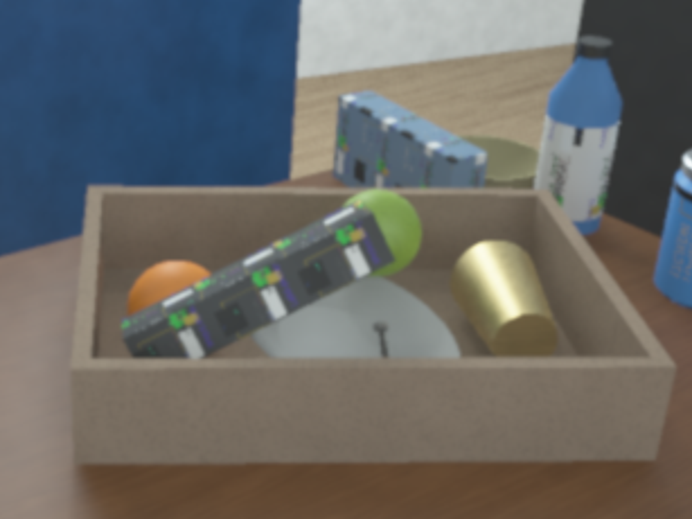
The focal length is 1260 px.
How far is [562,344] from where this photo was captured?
3.370 feet

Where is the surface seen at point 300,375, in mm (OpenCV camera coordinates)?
(-30, 76, 824)

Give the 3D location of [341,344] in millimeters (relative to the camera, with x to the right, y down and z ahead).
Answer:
(-4, 64, 962)

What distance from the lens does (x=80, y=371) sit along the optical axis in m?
0.799

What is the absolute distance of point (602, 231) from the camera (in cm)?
124.1

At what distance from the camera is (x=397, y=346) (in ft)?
3.231

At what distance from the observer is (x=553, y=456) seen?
88.1 cm

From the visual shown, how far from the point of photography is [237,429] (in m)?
0.836

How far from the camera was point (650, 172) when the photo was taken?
4.990ft

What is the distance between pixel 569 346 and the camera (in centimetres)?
102.5

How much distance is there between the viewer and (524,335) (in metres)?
0.951

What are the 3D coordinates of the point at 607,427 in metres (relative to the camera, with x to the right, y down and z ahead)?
(0.176, 0.114, 0.876)
